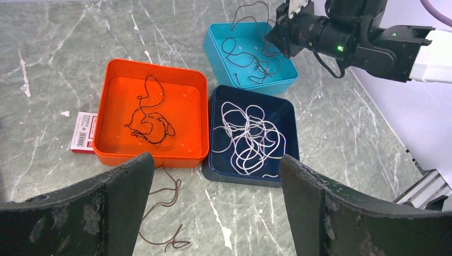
1. Check this for me: is the small white label narrower than 70 millimetres?
Options: No | Yes
Yes
2. If the robot picked up the small white label, which horizontal direction would it need to carry it to reach the orange tray at column 184, row 109?
Options: left | right
right
3. How should the dark blue tray at column 280, row 116 be displaced, using the camera's left/right, up/down and forward/back directions, so that it sits where the orange tray at column 184, row 109 is?
Options: left: 213 millimetres, up: 10 millimetres, back: 59 millimetres | right: 213 millimetres, up: 10 millimetres, back: 59 millimetres
left: 213 millimetres, up: 10 millimetres, back: 59 millimetres
